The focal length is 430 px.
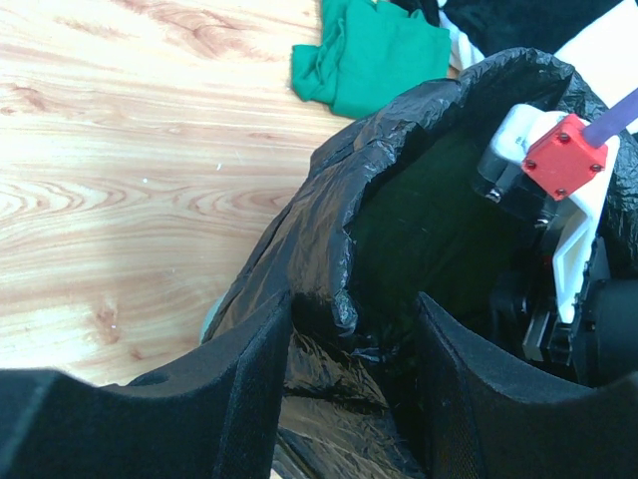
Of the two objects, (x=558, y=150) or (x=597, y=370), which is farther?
(x=597, y=370)

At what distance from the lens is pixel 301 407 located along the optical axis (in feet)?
0.49

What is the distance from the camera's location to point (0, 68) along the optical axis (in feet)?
1.12

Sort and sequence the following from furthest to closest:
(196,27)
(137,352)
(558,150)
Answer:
1. (196,27)
2. (137,352)
3. (558,150)

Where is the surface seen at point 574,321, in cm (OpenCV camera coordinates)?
(10.0, 3.2, 15.9)

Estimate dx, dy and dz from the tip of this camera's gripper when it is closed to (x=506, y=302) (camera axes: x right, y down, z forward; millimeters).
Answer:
(65, 6, 21)

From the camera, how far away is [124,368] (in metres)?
0.32

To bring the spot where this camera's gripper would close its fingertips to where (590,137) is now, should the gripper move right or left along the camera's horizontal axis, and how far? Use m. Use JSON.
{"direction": "right", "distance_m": 0.070}

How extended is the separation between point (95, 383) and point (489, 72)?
0.31 meters

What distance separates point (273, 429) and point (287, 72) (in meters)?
0.42

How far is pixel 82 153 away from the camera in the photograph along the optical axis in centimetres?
34.9

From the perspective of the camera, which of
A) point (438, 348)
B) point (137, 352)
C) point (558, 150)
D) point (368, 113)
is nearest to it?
point (438, 348)

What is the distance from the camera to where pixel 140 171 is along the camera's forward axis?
365mm

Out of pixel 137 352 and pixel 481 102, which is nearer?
pixel 481 102

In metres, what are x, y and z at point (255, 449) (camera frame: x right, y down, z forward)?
(-0.013, 0.043, 0.089)

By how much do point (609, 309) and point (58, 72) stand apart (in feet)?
1.35

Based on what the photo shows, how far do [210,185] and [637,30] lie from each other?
0.50m

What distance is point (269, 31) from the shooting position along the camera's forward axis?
47.0 cm

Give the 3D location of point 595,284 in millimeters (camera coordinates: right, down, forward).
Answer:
(121, 20, 178)

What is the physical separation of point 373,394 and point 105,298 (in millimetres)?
269

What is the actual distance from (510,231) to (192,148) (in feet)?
0.94

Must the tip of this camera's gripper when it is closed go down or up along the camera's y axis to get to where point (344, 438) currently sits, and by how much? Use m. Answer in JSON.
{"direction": "down", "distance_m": 0.045}

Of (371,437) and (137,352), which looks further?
(137,352)

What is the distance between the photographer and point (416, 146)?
0.515 feet

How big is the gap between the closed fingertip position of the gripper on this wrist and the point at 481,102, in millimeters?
112

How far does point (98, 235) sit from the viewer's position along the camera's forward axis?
0.34 meters

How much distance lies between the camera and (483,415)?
6.2 cm
